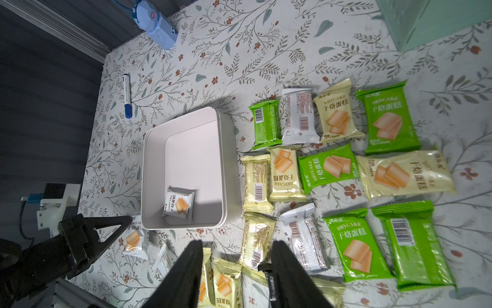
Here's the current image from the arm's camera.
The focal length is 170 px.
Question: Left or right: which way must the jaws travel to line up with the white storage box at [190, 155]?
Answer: The white storage box at [190, 155]? left.

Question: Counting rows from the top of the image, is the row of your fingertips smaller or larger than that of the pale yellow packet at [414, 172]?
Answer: The row number is larger for the fingertips.

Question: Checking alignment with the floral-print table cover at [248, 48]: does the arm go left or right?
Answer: Easy: right.

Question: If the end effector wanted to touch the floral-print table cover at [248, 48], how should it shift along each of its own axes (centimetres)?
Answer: Move the gripper 1.8 centimetres to the right, 10.5 centimetres up and 34.6 centimetres forward.

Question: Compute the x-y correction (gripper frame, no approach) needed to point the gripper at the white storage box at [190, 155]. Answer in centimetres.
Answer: The alignment correction needed for the white storage box at [190, 155] in the gripper's own frame is 10.6 centimetres to the left and 8.7 centimetres down.

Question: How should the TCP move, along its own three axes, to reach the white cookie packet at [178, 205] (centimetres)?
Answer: The fingertips will meet the white cookie packet at [178, 205] after a gripper-frame move of 12.2 centimetres to the left, 15.6 centimetres down and 19.8 centimetres forward.

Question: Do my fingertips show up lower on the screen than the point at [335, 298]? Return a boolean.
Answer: False.

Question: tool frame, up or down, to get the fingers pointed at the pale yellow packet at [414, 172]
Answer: In the end effector's frame, pointing straight at the pale yellow packet at [414, 172] requires the gripper to move down.

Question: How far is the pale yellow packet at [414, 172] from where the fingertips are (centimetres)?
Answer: It measures 22.8 centimetres.

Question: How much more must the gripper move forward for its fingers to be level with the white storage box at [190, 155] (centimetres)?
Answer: Approx. 26.6 centimetres.

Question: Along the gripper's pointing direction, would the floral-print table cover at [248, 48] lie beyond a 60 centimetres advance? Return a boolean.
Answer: false

